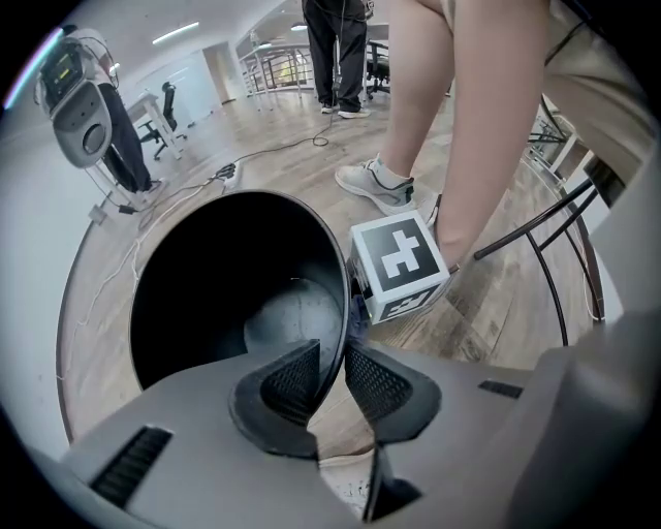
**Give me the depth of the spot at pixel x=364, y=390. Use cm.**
8.4 centimeters

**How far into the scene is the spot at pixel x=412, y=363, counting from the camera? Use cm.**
6.6 centimeters

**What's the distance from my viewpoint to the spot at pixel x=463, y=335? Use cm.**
28.4 centimeters

